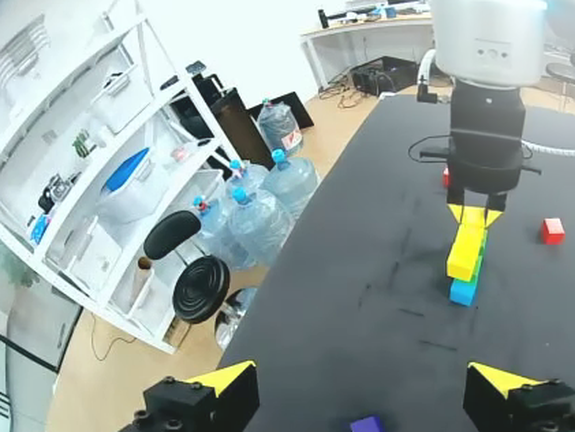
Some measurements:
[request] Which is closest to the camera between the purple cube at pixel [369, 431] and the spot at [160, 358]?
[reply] It's the purple cube at pixel [369, 431].
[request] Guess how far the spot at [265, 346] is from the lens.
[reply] About 41.1 centimeters from the camera.
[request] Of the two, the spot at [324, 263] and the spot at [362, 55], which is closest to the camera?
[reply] The closer one is the spot at [324, 263].
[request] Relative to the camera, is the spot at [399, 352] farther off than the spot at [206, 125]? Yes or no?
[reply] no
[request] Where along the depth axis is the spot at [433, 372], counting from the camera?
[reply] The depth is 27.8 centimeters.
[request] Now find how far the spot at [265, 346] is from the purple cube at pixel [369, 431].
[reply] roughly 21.0 centimeters
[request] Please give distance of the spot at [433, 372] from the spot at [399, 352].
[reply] My estimate is 5.4 centimeters.
